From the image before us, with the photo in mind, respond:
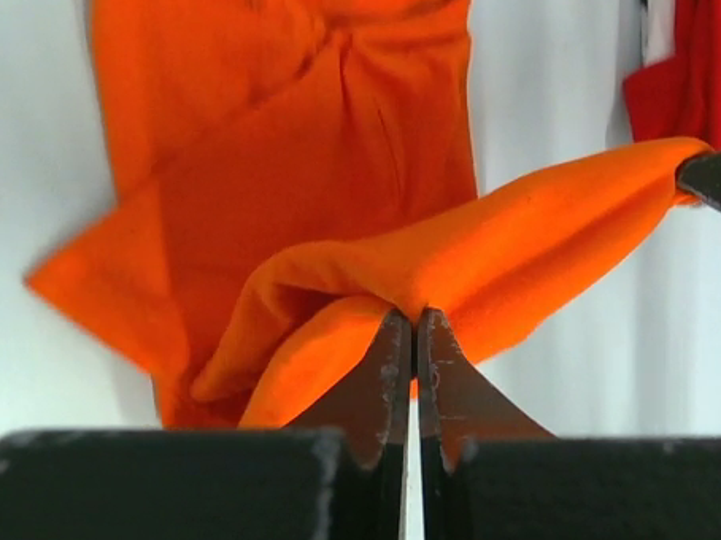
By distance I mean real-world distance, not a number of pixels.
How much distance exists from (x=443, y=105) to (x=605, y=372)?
0.29 metres

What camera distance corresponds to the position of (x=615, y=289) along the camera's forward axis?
50.2cm

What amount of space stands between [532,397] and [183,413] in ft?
0.87

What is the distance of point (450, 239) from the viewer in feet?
0.52

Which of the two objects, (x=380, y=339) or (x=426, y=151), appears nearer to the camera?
(x=380, y=339)

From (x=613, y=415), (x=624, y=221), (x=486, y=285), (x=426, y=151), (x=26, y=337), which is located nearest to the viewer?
(x=486, y=285)

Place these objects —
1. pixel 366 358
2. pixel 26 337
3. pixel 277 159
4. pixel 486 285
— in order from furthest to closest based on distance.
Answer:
pixel 277 159, pixel 26 337, pixel 486 285, pixel 366 358

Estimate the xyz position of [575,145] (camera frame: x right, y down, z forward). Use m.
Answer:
(0.157, -0.092, 0.441)

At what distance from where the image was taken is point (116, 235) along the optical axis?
25.2 cm

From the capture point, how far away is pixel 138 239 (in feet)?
0.84

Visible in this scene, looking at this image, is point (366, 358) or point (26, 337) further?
point (26, 337)

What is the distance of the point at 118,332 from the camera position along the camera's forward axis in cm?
25.8

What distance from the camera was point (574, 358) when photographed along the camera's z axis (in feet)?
1.55

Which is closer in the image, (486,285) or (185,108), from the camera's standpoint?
(486,285)

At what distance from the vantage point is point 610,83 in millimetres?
461

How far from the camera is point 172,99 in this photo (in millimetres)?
255

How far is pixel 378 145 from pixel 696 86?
0.27m

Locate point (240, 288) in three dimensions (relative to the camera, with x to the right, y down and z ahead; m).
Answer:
(-0.054, 0.008, 0.286)

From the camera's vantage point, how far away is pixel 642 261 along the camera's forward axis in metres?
0.53

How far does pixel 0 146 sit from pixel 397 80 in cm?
18.2

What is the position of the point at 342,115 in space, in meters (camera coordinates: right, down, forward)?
(-0.009, -0.076, 0.305)

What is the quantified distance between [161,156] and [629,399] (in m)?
0.46

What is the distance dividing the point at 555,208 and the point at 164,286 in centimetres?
16.2
